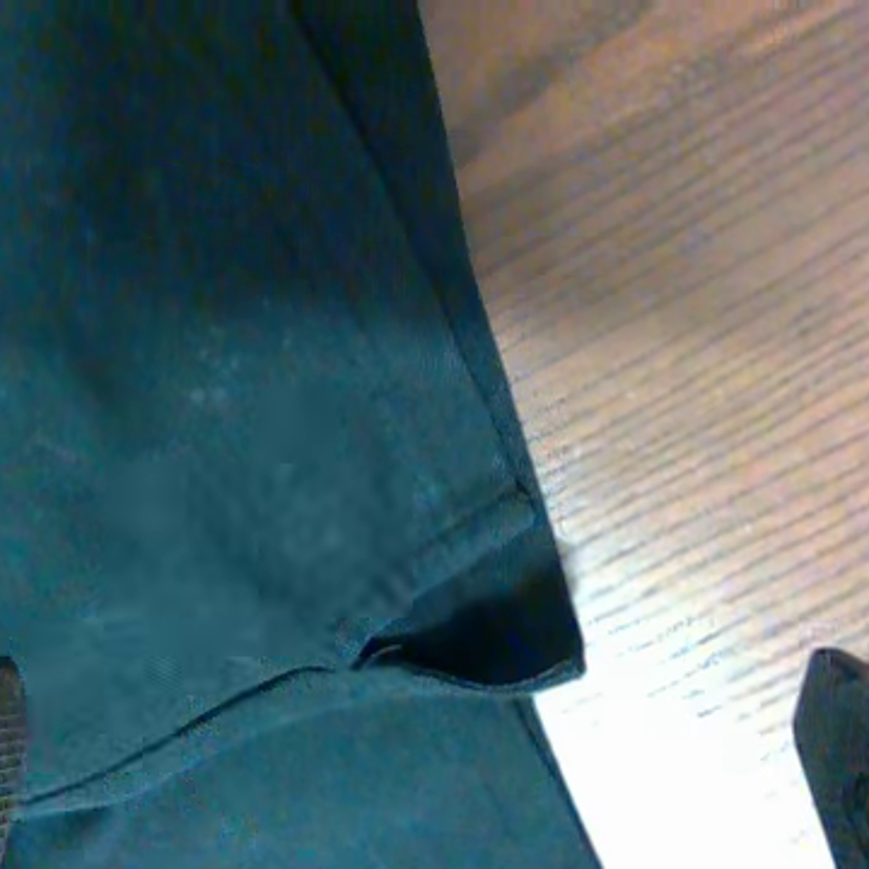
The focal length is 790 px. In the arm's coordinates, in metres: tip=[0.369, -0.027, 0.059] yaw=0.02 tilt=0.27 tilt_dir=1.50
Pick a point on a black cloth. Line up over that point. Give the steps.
Black cloth: at (78, 411)
Spot straight below the gripper: (399, 543)
Offset right in the picture ≈ -0.064 m
Offset up in the picture ≈ 0.027 m
Picture right, in the arm's axes = (cos(yaw), sin(yaw)) = (cos(0.02), sin(0.02)) = (1.000, 0.020)
Picture up, in the arm's axes = (-sin(yaw), cos(yaw)) = (-0.020, 1.000)
Move = offset right · picture right + offset up · picture up = -0.064 · (1.000, 0.020) + 0.027 · (-0.020, 1.000) = (-0.065, 0.026) m
Target = tip + move = (0.369, -0.027) + (-0.065, 0.026) = (0.304, -0.001) m
Length of the move = √((-0.065)² + 0.026²) = 0.070 m
Lined up already (within 0.02 m)? 0.070 ≥ 0.02, so no
